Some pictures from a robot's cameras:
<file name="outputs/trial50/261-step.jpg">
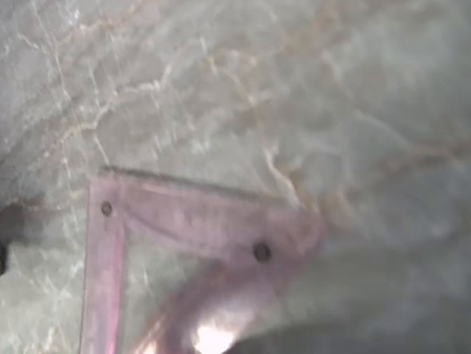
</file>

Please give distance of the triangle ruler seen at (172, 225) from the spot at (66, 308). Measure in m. 0.053 m
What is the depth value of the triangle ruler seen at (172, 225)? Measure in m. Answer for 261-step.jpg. 0.106 m
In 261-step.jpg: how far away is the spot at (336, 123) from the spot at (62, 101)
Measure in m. 0.087 m
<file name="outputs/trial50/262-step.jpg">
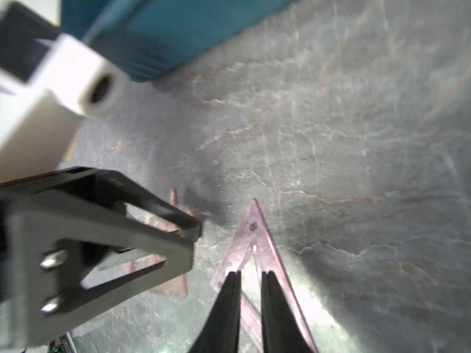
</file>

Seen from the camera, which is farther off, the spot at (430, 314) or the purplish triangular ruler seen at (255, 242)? The purplish triangular ruler seen at (255, 242)
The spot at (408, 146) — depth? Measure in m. 0.077 m
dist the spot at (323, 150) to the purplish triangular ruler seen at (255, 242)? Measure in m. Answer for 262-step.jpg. 0.067 m
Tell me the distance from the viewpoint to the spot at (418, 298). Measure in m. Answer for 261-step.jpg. 0.085 m
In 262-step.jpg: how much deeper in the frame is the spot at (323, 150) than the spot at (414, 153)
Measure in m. 0.023 m
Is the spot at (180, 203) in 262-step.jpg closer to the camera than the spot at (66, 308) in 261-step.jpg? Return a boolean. False
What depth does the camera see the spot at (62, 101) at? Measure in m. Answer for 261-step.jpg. 0.121 m
